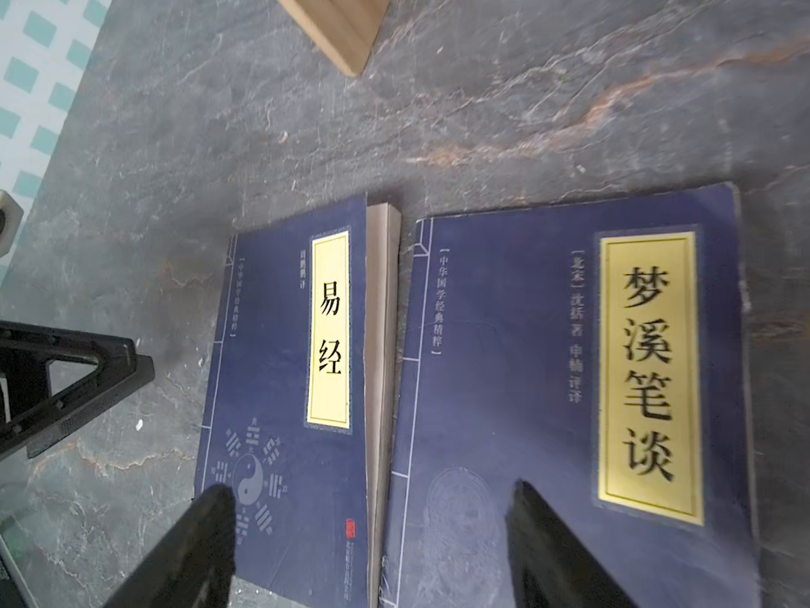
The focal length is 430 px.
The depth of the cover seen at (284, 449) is 235 millimeters.
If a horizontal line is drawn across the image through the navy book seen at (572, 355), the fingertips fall below it.
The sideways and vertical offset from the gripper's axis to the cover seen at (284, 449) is 44 millimeters to the left and 100 millimeters down.
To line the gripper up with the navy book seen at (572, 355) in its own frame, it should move 84 millimeters to the right and 21 millimeters down.
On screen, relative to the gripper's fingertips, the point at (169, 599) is lower.
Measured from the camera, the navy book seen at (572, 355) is 175 millimeters away.
